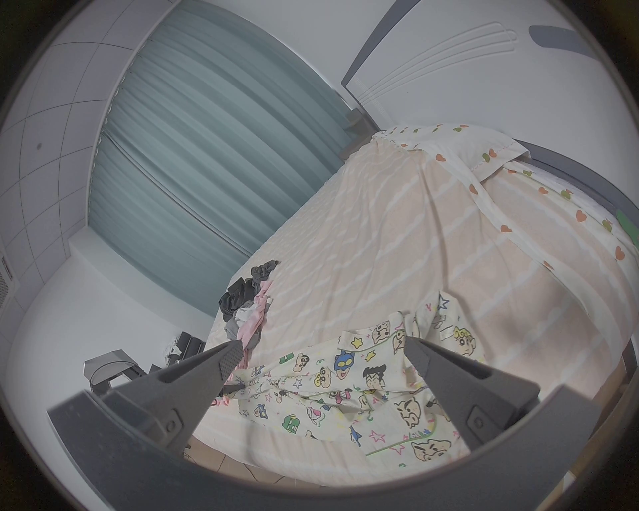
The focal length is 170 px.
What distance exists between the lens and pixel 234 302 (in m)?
0.801

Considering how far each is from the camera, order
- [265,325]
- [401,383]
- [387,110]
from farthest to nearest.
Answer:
[387,110] → [265,325] → [401,383]

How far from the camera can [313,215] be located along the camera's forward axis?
97.8 centimetres

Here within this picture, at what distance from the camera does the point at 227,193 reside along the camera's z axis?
1479 millimetres

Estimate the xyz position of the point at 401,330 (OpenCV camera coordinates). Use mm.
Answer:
(131, 119, 244)

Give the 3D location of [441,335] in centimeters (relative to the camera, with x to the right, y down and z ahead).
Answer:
(18.4, 11.9, 21.0)

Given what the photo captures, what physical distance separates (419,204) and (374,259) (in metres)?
0.163

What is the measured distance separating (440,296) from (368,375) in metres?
0.172

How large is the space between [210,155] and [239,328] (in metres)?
1.506

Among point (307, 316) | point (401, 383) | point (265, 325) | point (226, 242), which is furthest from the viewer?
point (226, 242)

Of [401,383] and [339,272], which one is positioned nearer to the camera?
[401,383]

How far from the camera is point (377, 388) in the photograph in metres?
0.210

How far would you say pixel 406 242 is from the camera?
340 millimetres

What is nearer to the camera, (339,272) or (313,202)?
(339,272)

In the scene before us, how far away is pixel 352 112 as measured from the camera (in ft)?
3.616

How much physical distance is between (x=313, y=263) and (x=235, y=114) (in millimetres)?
1452

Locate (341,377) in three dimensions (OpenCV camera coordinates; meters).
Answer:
(0.038, 0.209, 0.258)

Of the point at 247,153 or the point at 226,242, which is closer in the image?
the point at 247,153

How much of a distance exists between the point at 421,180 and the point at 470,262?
0.205 meters

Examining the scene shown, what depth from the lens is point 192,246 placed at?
1.774 metres

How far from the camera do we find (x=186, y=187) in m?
1.380

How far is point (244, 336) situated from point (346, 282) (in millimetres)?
439

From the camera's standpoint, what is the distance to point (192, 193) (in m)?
1.425
